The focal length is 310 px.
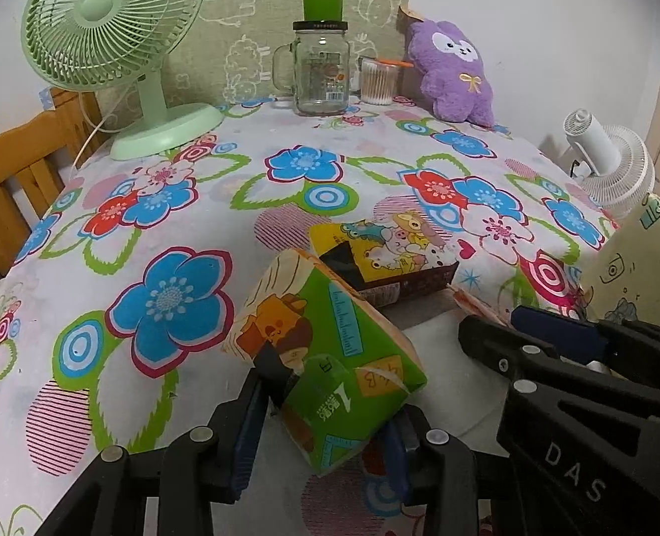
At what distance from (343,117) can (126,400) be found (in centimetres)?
39.7

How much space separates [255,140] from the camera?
32.0cm

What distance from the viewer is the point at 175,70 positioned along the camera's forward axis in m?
0.39

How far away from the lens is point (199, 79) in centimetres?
41.2

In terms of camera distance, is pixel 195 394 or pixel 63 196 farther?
pixel 63 196

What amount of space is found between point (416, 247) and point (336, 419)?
101mm

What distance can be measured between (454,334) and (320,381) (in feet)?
0.29

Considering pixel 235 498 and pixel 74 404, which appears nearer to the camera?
pixel 235 498

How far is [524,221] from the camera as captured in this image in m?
0.23

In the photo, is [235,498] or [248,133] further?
[248,133]

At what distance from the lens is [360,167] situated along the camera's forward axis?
0.27 metres

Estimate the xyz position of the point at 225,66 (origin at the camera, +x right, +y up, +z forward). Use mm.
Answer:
(-167, 342, 409)

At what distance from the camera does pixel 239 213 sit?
217 mm

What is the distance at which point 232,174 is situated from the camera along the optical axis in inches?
10.34

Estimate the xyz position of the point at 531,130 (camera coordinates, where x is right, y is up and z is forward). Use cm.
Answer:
(50.9, 36.3, 60.0)

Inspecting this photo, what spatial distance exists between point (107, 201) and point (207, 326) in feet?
0.69

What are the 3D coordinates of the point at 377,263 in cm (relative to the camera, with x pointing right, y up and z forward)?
(2.3, 0.2, 15.1)

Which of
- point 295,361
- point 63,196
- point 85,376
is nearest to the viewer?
point 295,361

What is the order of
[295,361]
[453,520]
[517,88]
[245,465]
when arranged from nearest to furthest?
1. [453,520]
2. [245,465]
3. [295,361]
4. [517,88]

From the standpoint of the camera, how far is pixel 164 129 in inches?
12.74

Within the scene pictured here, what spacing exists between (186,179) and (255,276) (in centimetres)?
15.6

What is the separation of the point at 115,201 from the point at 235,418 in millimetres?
271

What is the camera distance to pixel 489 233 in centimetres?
21.2
